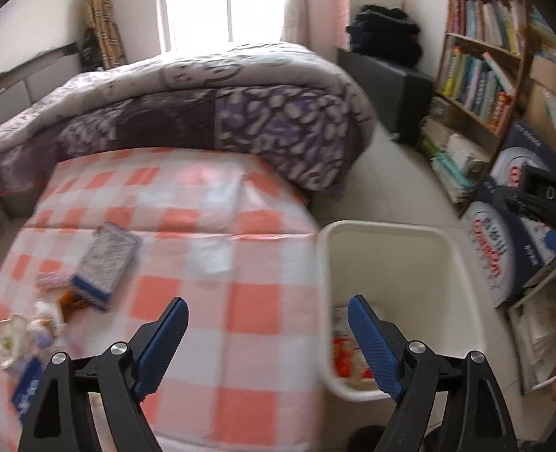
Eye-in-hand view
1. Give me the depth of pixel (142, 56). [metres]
1.767m.
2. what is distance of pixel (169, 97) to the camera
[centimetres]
44.1cm.
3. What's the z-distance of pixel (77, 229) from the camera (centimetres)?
29.1cm.
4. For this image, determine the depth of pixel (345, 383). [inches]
13.9in.
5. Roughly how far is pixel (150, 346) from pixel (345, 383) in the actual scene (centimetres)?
41.5cm.
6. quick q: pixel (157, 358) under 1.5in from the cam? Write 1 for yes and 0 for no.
0
